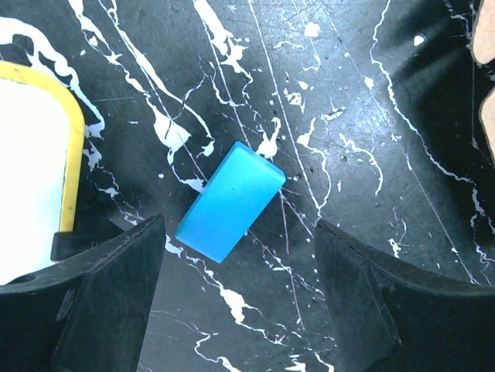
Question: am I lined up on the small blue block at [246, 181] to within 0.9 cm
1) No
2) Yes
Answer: 1

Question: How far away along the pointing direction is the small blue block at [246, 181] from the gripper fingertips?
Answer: 1.3 cm

